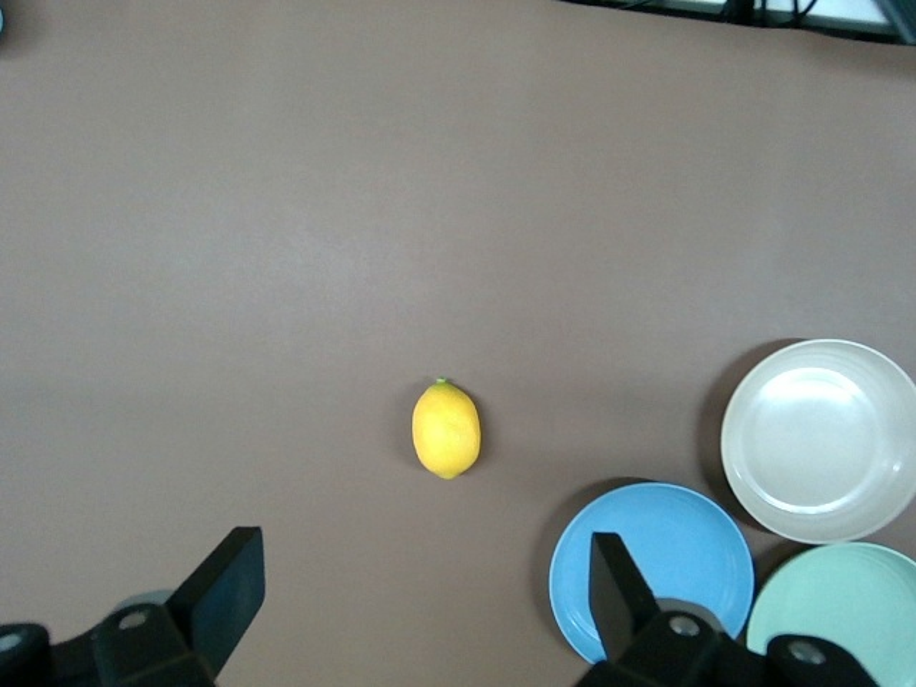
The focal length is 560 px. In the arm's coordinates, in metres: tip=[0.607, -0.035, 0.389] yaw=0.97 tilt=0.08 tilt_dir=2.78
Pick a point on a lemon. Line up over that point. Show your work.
Lemon: at (447, 422)
Spot straight below the gripper: (459, 415)
Gap right in the picture ≈ -0.011 m
Gap up in the picture ≈ -0.007 m
Picture right, in the arm's axes = (cos(yaw), sin(yaw)) = (cos(0.97), sin(0.97)) = (0.565, 0.825)
Picture up, in the arm's axes = (-sin(yaw), cos(yaw)) = (-0.825, 0.565)
Move = gap right · picture right + gap up · picture up = -0.011 · (0.565, 0.825) + (-0.007) · (-0.825, 0.565) = (0.000, -0.013) m
New position = tip + move = (0.607, -0.035) + (0.000, -0.013) = (0.607, -0.048) m
Distance to move = √(0.000² + (-0.013)²) = 0.013 m
Lined up already (within 0.02 m)? 0.013 < 0.02, so yes
